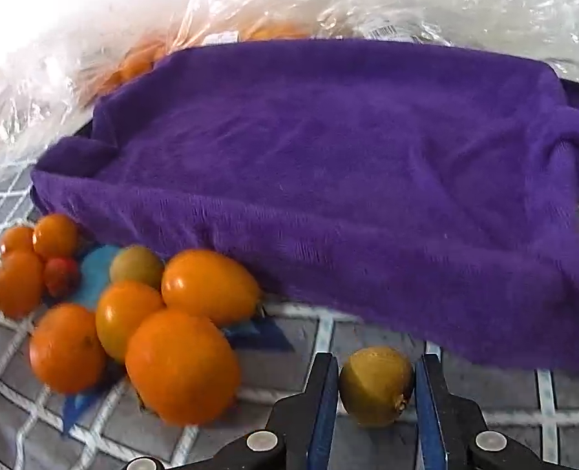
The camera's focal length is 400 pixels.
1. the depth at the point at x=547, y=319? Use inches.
Maybe 4.3 in.
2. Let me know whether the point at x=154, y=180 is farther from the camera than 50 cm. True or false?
false
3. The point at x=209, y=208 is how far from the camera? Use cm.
It's about 16.7 cm away.
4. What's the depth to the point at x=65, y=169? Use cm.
Roughly 26.4 cm from the viewpoint.
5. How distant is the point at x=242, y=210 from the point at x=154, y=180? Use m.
approx 0.121 m
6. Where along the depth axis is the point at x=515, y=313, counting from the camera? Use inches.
That's 4.5 in.
